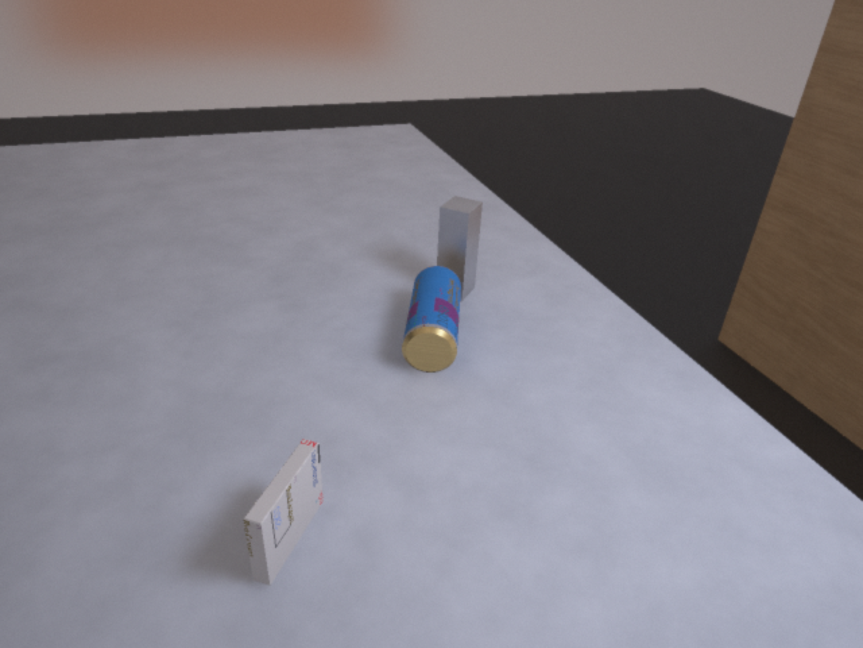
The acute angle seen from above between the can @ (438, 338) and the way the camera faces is 2°.
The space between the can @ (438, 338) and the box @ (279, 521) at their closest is 17.4 cm.
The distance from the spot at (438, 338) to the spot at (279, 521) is 24.1 cm.
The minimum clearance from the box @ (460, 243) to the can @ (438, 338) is 1.2 cm.
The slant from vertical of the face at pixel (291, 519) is 0°.
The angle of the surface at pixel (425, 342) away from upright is 0°.
